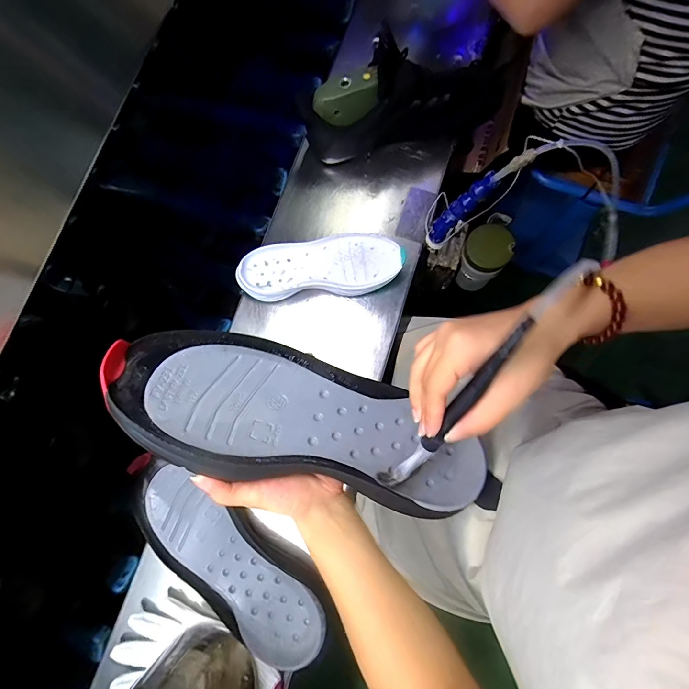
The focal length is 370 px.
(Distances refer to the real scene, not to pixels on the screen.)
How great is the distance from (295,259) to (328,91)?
0.218m

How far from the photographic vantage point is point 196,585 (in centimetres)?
46.2

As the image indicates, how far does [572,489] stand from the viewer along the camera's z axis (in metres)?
0.235

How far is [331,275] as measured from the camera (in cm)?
53.8

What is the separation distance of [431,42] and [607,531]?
84.9 cm

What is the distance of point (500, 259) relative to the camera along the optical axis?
22.40 inches

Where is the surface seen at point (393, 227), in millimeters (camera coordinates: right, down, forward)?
(74, -178, 566)

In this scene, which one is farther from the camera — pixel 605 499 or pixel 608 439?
pixel 608 439

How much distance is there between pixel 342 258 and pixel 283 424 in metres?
0.305

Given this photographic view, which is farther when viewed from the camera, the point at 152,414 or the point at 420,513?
the point at 420,513

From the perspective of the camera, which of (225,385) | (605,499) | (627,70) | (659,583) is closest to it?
(659,583)

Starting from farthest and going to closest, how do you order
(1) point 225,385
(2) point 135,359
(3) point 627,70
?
(3) point 627,70, (1) point 225,385, (2) point 135,359

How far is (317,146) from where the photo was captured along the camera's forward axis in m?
0.557

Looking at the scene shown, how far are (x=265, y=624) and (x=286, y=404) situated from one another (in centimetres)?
31.7

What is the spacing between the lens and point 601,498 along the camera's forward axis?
0.214m

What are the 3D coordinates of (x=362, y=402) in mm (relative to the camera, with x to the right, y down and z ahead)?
(16, 53, 339)

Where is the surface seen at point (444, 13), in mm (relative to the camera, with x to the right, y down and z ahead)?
(167, -554, 619)

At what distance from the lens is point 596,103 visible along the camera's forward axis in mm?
573

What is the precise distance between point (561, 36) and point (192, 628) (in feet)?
3.065

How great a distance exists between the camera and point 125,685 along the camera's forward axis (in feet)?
1.466

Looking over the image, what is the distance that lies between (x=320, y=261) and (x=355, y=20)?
0.408m

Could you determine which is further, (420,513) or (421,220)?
(421,220)

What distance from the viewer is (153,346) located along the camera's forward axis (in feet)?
0.930
